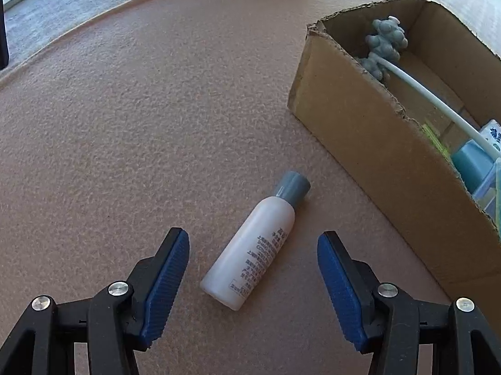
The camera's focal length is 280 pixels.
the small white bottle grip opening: 0.8 inches.
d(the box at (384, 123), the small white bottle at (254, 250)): 3.1 inches.
